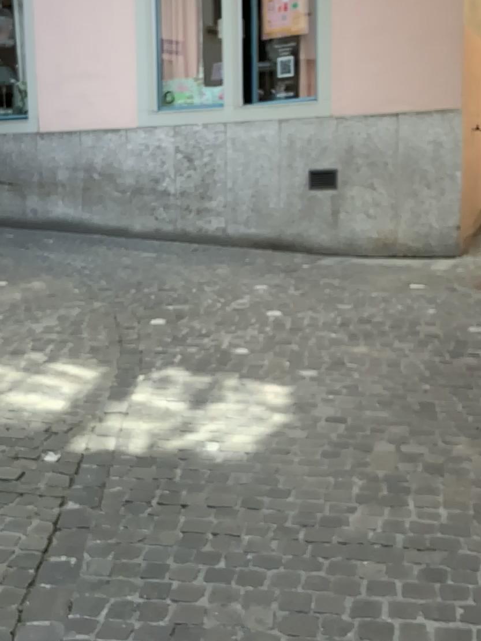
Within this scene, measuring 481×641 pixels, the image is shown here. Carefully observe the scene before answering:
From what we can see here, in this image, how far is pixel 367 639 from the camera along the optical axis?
2.45 meters

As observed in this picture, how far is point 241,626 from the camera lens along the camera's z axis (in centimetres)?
253

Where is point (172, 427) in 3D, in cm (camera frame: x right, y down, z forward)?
(-30, 47, 407)

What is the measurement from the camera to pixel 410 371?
15.7 feet

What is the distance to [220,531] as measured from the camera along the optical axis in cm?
309

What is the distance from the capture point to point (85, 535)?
10.1ft

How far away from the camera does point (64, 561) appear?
2.89 m

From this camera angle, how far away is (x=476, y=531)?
9.94 feet

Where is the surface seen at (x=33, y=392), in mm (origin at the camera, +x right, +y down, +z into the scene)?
(-1006, 353, 4511)

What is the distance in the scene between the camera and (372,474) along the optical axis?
3499mm

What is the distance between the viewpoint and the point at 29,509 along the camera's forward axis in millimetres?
3253

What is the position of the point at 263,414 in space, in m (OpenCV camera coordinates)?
(0.10, 0.42, 4.20)
